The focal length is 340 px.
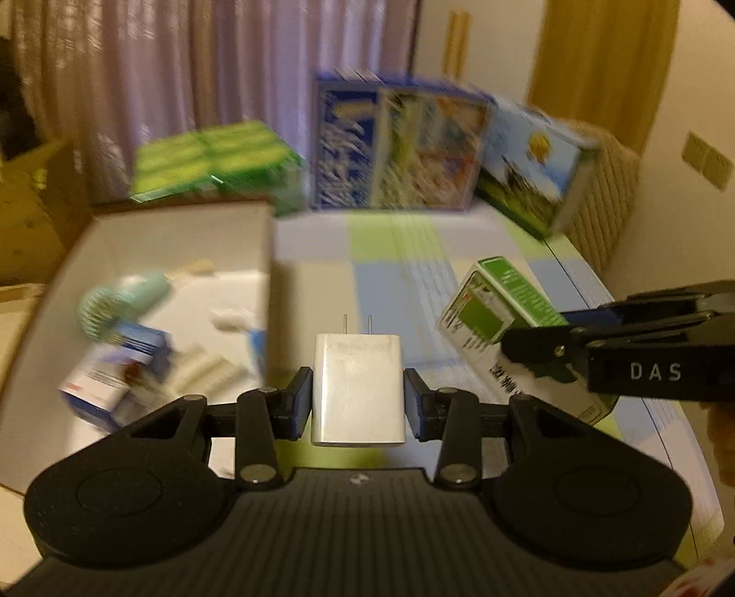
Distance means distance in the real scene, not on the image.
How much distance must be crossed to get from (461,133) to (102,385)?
57.5 cm

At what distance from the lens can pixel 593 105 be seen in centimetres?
61.1

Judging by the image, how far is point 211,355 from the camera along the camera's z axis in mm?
310

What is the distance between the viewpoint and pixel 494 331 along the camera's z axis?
18.6 centimetres

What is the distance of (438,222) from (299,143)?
1050mm

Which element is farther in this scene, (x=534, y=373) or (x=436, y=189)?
(x=436, y=189)

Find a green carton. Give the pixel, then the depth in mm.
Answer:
(488,317), 188 mm

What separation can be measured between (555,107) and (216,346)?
0.823 metres

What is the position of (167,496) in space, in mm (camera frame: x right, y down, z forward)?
(-35, 38, 47)

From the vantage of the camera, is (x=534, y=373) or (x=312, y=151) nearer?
(x=534, y=373)

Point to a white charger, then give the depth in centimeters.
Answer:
[356,389], 13.8 centimeters

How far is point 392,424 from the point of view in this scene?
130 mm

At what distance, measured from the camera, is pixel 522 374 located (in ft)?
0.569

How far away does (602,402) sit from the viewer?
0.445 ft

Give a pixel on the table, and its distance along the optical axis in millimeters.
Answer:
(317,275), 451 millimeters

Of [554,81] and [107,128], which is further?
[107,128]

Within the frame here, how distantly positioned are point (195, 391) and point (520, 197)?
1.977 feet

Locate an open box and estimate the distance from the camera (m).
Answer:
(151,221), 0.361 m

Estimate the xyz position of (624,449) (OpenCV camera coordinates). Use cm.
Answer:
(6.0, 3.6, 5.5)

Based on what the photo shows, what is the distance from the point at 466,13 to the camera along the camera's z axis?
724 millimetres

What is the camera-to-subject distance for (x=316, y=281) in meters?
0.445
